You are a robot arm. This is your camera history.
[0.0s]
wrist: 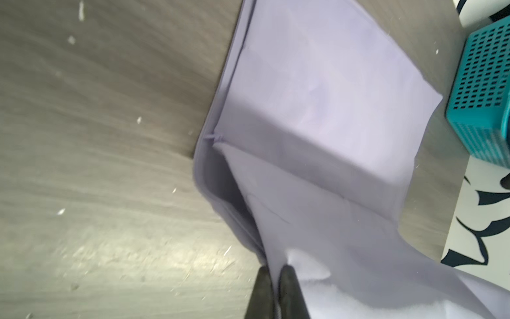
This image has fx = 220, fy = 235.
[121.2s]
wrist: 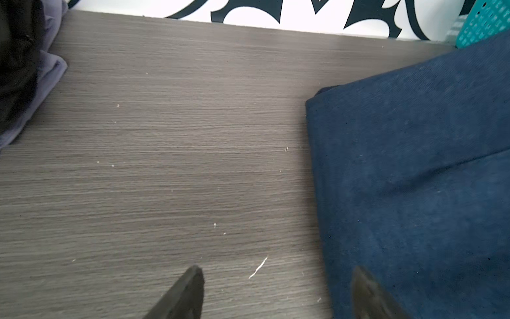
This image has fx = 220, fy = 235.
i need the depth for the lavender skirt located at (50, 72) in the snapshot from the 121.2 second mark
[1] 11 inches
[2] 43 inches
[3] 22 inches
[1] 11 inches

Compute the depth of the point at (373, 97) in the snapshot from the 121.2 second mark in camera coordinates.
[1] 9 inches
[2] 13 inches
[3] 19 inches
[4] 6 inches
[1] 9 inches

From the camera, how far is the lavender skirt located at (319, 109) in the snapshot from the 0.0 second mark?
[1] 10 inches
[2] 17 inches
[1] 10 inches

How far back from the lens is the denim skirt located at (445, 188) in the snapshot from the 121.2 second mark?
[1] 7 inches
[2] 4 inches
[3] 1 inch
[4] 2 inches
[1] 7 inches

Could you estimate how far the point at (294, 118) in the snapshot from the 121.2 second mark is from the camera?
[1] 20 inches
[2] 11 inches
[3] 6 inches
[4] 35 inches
[2] 11 inches

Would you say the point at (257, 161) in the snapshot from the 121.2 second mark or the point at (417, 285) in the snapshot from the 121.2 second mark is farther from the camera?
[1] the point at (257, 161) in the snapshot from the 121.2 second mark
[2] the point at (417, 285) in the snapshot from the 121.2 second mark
[1] the point at (257, 161) in the snapshot from the 121.2 second mark

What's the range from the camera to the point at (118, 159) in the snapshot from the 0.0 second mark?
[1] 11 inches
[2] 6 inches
[2] 6 inches

